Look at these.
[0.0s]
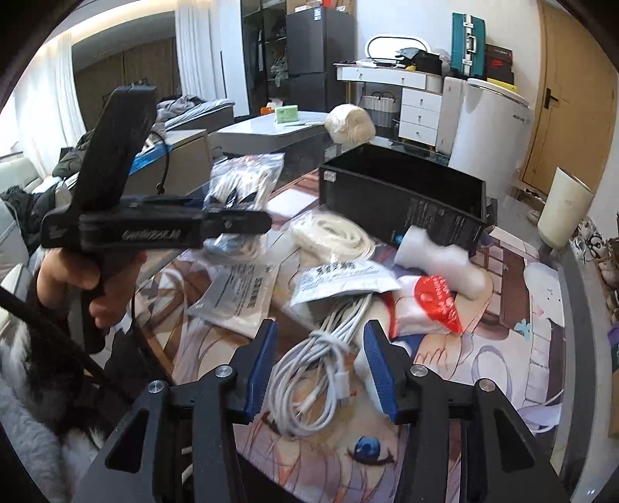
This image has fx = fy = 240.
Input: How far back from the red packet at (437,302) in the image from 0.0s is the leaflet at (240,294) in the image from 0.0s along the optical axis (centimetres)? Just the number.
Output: 3.1
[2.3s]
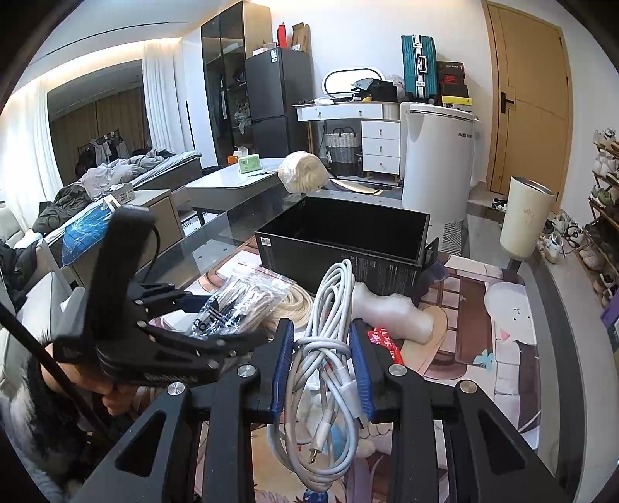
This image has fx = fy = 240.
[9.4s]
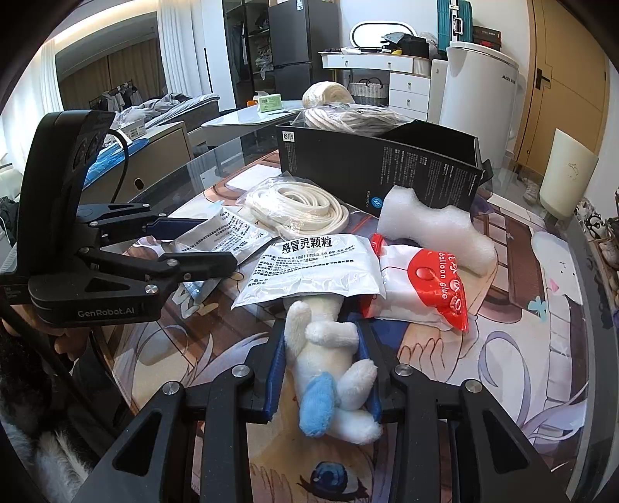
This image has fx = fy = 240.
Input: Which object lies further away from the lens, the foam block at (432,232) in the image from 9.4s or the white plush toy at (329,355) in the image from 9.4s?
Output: foam block
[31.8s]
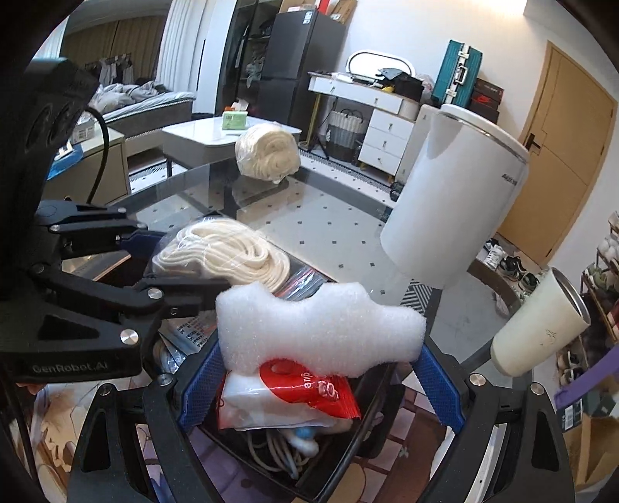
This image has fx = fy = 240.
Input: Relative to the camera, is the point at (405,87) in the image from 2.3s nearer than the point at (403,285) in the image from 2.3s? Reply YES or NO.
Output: NO
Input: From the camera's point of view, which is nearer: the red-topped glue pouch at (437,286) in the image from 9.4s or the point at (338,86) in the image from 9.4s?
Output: red-topped glue pouch at (437,286) in the image from 9.4s
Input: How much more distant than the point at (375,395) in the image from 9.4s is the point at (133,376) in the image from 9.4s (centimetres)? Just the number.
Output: 4.0
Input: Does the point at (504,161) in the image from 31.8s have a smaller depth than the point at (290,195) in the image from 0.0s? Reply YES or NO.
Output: YES
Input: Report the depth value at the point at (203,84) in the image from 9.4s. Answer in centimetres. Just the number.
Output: 236.3
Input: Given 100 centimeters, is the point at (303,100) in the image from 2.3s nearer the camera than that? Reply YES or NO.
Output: NO
